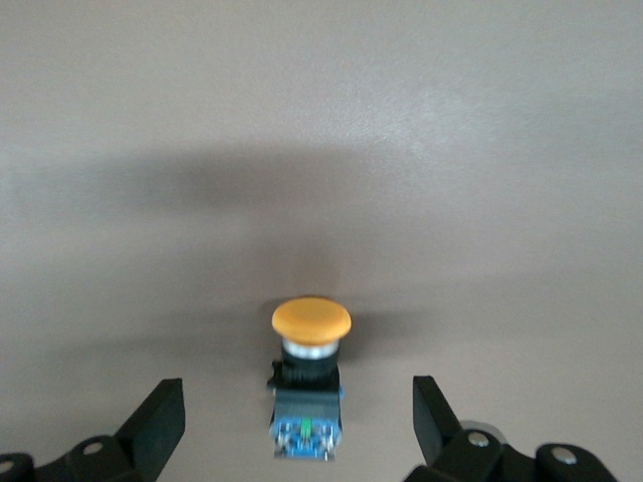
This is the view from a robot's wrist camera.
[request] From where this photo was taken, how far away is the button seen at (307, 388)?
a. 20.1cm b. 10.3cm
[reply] a.
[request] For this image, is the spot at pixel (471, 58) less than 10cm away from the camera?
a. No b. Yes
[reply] a.
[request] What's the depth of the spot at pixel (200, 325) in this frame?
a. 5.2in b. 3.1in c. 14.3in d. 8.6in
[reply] d.
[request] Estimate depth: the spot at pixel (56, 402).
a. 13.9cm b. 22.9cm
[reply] b.
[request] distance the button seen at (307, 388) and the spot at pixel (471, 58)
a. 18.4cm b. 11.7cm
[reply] a.
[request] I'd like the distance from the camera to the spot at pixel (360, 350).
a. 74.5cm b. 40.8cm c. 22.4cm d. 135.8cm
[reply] c.
